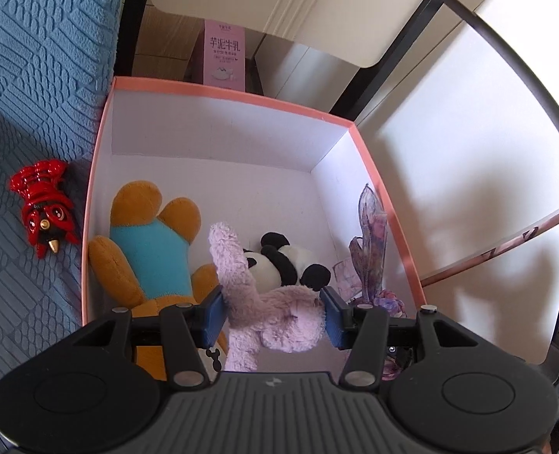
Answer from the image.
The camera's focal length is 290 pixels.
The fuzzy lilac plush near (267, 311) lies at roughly 137 millimetres from the camera.
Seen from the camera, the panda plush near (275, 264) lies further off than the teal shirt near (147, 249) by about 64 millimetres.
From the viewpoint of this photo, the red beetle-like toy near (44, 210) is 209 millimetres away.
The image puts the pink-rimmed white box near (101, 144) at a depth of 197 millimetres.
